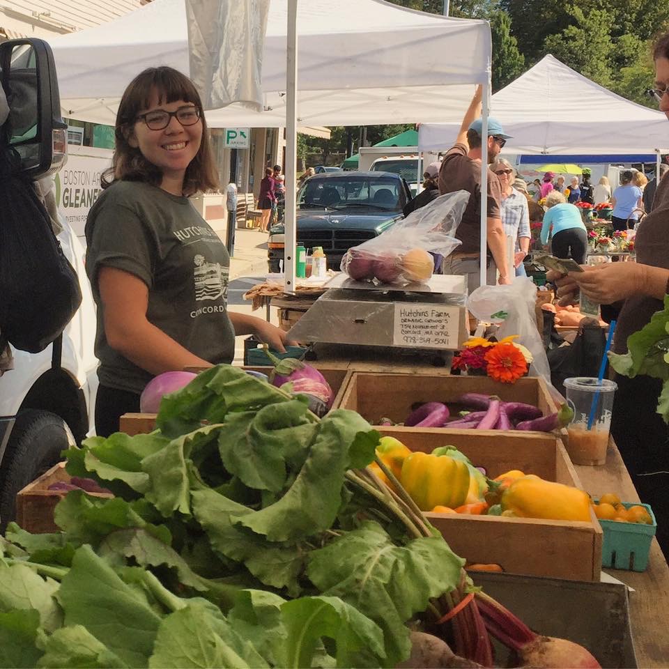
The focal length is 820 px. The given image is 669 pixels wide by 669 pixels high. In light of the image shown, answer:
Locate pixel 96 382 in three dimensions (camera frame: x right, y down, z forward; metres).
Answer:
(-1.10, 0.22, 3.82)

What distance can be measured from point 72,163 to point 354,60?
7.46ft

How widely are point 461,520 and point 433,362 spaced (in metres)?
1.70

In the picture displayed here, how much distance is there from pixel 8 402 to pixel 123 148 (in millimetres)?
1089

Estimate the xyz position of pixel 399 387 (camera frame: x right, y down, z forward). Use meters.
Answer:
(0.23, 0.18, 2.87)

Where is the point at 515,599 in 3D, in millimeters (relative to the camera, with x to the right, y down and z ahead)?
(297, 435, 1352)

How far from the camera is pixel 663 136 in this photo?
12.3m

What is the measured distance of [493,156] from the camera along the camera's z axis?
6926 mm

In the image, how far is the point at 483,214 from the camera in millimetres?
6062

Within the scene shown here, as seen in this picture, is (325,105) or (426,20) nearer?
(426,20)

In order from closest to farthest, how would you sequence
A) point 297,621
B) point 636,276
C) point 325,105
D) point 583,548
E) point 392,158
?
point 297,621
point 583,548
point 636,276
point 325,105
point 392,158

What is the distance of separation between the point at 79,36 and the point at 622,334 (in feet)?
16.6

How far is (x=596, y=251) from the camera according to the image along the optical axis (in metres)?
10.3

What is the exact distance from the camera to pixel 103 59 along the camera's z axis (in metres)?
6.01

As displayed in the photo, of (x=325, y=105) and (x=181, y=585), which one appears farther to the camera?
(x=325, y=105)

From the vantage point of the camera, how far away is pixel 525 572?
157 centimetres

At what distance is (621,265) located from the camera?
2.55 meters

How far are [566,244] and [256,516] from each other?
7562 mm

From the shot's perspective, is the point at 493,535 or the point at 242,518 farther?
the point at 493,535

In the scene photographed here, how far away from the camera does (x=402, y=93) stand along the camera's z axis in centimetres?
918

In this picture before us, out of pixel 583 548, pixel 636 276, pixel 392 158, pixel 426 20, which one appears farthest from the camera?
pixel 392 158

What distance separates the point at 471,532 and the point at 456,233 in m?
5.27

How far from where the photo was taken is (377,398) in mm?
2865
